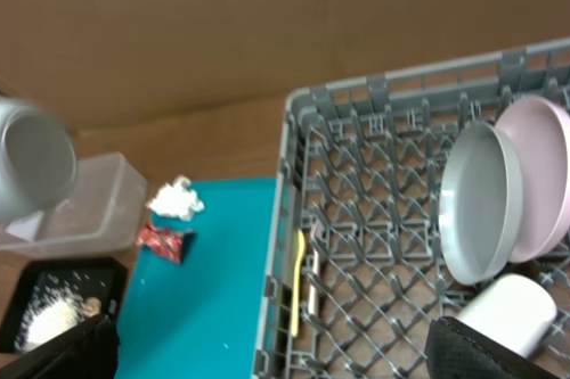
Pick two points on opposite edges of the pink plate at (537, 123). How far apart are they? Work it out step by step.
True size ≈ 16.2 cm
Opposite edges: (535, 96), (551, 249)
Size in pixels = √((551 - 535)² + (249 - 96)²) = 154 px
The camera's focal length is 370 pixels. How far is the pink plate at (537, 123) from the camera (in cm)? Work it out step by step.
Distance from the camera = focal length × true size / size in pixels = 370 × 16.2 / 154 = 38.9 cm
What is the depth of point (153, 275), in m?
0.70
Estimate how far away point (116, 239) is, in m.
0.71
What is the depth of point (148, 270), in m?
0.71
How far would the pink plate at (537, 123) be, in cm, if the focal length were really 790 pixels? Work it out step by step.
Distance from the camera = focal length × true size / size in pixels = 790 × 16.2 / 154 = 83.1 cm
